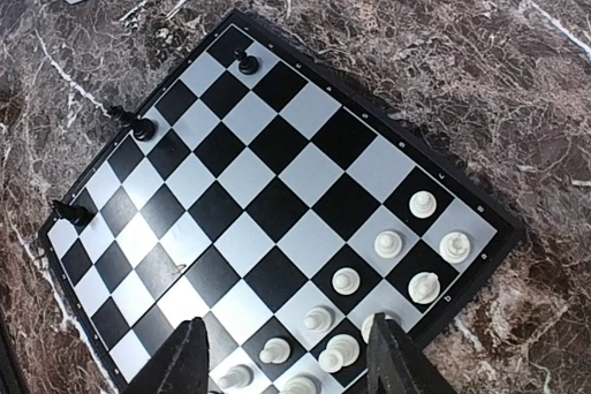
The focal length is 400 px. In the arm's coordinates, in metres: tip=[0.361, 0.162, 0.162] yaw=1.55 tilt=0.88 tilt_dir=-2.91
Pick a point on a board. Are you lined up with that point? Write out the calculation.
Board: at (270, 177)
Going straight down, the gripper lands at: (356, 314)
Error right in the image ≈ -0.054 m
Error up in the image ≈ 0.089 m
Image right, in the arm's axes = (cos(yaw), sin(yaw)) = (cos(1.55), sin(1.55)) = (0.021, 1.000)
Image up, in the arm's axes = (-sin(yaw), cos(yaw)) = (-1.000, 0.021)
Move = error right × image right + error up × image up = -0.054 × (0.021, 1.000) + 0.089 × (-1.000, 0.021) = (-0.090, -0.052) m
New position = tip + move = (0.361, 0.162) + (-0.090, -0.052) = (0.271, 0.110) m
Length of the move = √((-0.090)² + (-0.052)²) = 0.104 m
Lined up (within 0.02 m)? 0.104 ≥ 0.02, so no
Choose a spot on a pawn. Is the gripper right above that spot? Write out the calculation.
Pawn: at (240, 374)
Going straight down, the gripper lands at: (356, 314)
Error right in the image ≈ -0.071 m
Error up in the image ≈ -0.039 m
Image right, in the arm's axes = (cos(yaw), sin(yaw)) = (cos(1.55), sin(1.55)) = (0.021, 1.000)
Image up, in the arm's axes = (-sin(yaw), cos(yaw)) = (-1.000, 0.021)
Move = error right × image right + error up × image up = -0.071 × (0.021, 1.000) + (-0.039) × (-1.000, 0.021) = (0.038, -0.072) m
New position = tip + move = (0.361, 0.162) + (0.038, -0.072) = (0.399, 0.090) m
Length of the move = √(0.038² + (-0.072)²) = 0.081 m
Lined up (within 0.02 m)? 0.081 ≥ 0.02, so no
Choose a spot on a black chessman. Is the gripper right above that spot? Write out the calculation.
Black chessman: at (144, 127)
Going straight down, the gripper lands at: (356, 314)
Error right in the image ≈ -0.158 m
Error up in the image ≈ 0.138 m
Image right, in the arm's axes = (cos(yaw), sin(yaw)) = (cos(1.55), sin(1.55)) = (0.021, 1.000)
Image up, in the arm's axes = (-sin(yaw), cos(yaw)) = (-1.000, 0.021)
Move = error right × image right + error up × image up = -0.158 × (0.021, 1.000) + 0.138 × (-1.000, 0.021) = (-0.141, -0.155) m
New position = tip + move = (0.361, 0.162) + (-0.141, -0.155) = (0.220, 0.007) m
Length of the move = √((-0.141)² + (-0.155)²) = 0.210 m
Lined up (within 0.02 m)? 0.210 ≥ 0.02, so no
